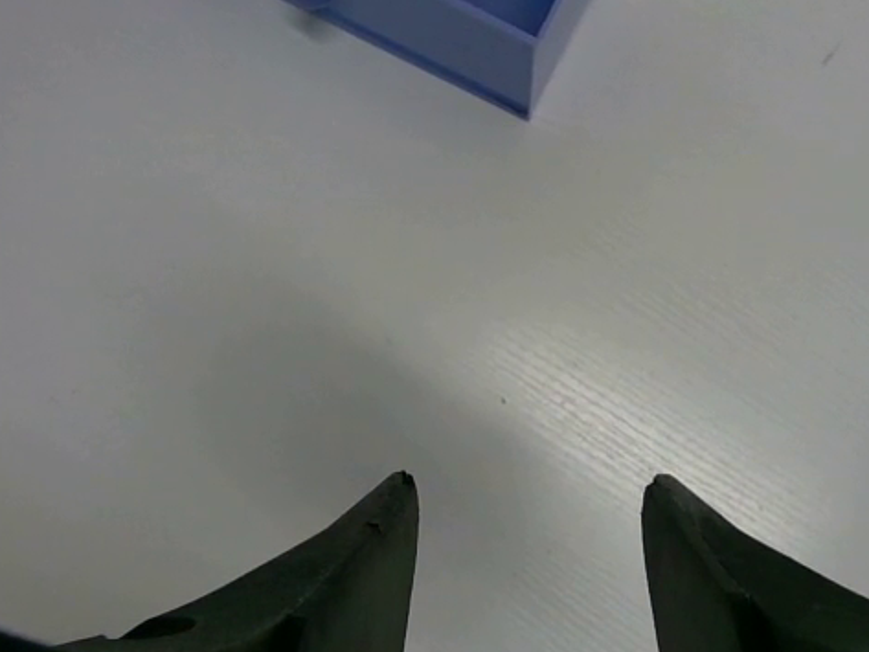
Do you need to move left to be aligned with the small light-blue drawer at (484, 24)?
yep
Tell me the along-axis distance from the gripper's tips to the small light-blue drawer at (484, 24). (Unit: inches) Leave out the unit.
8.7
